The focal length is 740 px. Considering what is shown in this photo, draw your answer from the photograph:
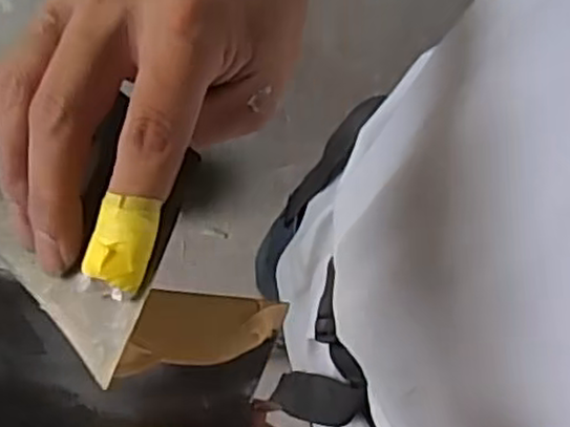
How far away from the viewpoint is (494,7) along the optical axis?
321mm

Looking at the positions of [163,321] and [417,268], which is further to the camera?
[417,268]

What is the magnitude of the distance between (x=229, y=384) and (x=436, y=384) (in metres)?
0.138

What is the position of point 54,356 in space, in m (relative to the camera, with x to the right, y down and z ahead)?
(-0.077, 0.048, 0.241)

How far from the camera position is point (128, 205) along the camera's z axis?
0.215m

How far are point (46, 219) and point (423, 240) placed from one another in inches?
6.94

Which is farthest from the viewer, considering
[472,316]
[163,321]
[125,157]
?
[472,316]

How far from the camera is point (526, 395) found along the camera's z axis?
295 mm

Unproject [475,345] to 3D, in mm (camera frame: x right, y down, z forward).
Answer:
(80, 56, 318)

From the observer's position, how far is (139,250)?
0.216 metres

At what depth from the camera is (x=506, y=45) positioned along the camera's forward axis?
0.985ft

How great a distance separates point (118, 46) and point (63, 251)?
6.7 centimetres

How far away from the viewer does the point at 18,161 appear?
0.234m

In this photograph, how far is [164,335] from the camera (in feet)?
0.815

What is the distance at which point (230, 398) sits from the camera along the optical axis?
0.247m

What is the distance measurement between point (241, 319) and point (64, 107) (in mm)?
95

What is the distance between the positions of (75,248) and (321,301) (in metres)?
0.254

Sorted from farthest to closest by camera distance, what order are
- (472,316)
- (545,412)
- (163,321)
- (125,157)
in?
1. (472,316)
2. (545,412)
3. (163,321)
4. (125,157)

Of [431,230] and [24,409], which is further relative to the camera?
[431,230]

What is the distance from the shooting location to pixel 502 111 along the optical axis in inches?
11.42

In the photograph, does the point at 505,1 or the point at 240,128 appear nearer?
the point at 240,128

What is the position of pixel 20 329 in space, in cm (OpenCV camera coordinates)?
(-8.9, 3.9, 24.1)

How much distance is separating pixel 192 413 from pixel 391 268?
0.147 m
